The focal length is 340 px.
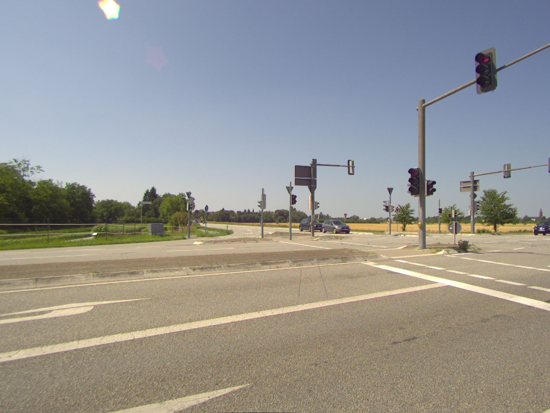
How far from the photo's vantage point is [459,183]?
38.9 meters

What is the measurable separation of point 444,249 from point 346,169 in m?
19.4

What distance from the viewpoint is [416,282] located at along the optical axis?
7.29 meters

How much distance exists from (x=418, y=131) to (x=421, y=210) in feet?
10.9

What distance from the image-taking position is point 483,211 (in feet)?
206

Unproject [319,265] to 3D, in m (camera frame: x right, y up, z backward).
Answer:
(1.21, -1.55, -9.31)

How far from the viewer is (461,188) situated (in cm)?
3866

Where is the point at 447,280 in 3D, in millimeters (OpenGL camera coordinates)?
(3745, -1539, -7511)

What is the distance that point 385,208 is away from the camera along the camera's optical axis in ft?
115

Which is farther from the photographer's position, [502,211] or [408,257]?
[502,211]

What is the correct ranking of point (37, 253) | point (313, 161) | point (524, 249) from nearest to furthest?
point (37, 253)
point (524, 249)
point (313, 161)

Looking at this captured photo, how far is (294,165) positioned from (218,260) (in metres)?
21.4

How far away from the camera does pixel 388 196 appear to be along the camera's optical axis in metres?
35.3

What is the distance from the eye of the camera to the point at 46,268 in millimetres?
7059

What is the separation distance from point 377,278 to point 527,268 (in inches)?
202

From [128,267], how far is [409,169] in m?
12.1

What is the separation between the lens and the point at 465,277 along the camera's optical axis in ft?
26.2

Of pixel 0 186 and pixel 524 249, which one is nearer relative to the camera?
pixel 524 249

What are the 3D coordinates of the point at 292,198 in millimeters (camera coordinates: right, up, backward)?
(1142, 535, -23201)

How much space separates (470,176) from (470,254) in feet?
95.0

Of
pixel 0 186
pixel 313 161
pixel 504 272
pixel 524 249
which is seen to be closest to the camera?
pixel 504 272

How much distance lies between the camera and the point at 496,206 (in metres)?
60.9

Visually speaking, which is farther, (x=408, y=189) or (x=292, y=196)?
(x=292, y=196)
